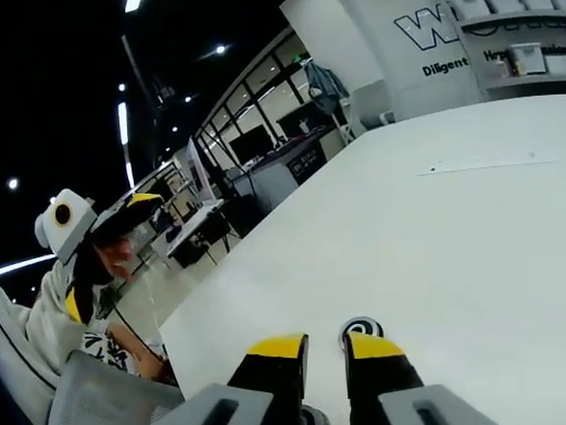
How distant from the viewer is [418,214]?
305 millimetres

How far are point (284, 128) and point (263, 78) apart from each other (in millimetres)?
1250

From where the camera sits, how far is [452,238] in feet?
0.737

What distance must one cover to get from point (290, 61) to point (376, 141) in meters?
3.244

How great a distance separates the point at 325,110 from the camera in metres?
2.347

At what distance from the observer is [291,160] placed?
2.210m

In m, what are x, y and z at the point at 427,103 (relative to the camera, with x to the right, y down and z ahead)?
(0.758, -0.616, 0.973)

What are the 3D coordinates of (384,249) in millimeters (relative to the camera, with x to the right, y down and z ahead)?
(138, 50, 290)

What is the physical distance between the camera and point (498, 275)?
0.144 metres

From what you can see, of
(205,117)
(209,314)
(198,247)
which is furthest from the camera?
(205,117)

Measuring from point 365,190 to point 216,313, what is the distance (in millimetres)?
404

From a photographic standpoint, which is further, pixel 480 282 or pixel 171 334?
pixel 171 334

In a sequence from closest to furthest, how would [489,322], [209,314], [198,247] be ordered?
[489,322]
[209,314]
[198,247]

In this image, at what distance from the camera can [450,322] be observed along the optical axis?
0.483 feet

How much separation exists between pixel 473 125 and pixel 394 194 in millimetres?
397

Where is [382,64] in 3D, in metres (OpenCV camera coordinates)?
(0.963, -1.574, 1.874)

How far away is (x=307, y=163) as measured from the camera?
2.309 metres

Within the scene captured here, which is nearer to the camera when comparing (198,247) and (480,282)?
(480,282)

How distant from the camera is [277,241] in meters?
0.519

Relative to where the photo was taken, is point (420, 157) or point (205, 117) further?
point (205, 117)

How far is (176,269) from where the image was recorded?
12.372ft

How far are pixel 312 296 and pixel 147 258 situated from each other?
17.978 ft

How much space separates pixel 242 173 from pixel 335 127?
1178 mm
